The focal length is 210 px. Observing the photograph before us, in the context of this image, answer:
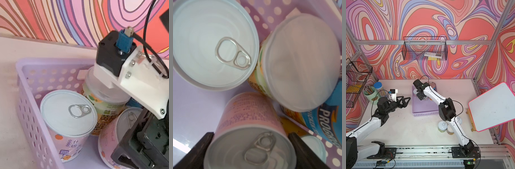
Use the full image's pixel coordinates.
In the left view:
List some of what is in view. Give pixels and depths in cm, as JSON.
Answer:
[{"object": "tilted pink can", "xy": [108, 142], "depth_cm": 30.0}]

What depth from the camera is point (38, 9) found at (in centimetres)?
49.1

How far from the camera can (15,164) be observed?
11.71 inches

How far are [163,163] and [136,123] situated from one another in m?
0.051

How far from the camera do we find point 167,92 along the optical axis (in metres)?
0.215

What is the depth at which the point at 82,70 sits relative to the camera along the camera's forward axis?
14.03 inches

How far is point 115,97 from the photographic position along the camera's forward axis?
313 mm

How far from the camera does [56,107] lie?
29.7 cm

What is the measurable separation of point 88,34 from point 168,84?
0.369 m

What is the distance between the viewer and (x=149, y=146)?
0.667 ft

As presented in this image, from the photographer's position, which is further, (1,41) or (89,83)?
(1,41)

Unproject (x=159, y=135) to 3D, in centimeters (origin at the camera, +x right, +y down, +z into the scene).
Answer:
(7.7, 5.0, 20.6)

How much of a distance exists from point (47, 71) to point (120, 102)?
0.111 metres

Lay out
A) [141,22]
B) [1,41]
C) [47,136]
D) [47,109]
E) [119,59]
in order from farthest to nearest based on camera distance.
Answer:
[141,22]
[1,41]
[47,109]
[47,136]
[119,59]

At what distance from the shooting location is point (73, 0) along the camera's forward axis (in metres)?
0.498

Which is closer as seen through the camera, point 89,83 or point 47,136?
point 47,136

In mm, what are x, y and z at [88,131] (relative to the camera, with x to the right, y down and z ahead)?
(7, 58, 285)

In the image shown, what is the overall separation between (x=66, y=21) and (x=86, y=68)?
20.3 cm
